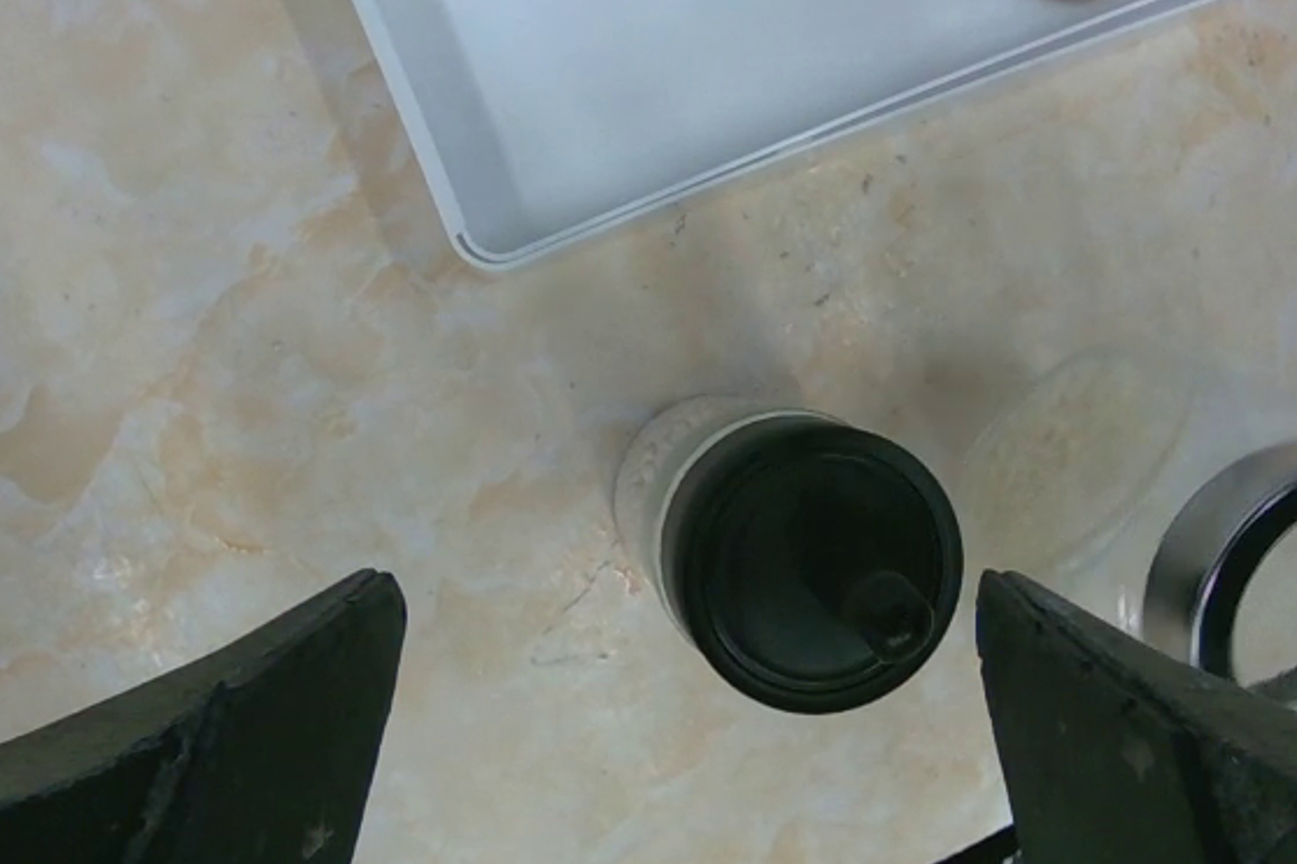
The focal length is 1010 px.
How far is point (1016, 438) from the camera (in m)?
0.333
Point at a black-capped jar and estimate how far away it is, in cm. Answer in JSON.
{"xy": [813, 564], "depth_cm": 20.8}
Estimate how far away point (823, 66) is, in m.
0.305
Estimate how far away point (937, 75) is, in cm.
31.3
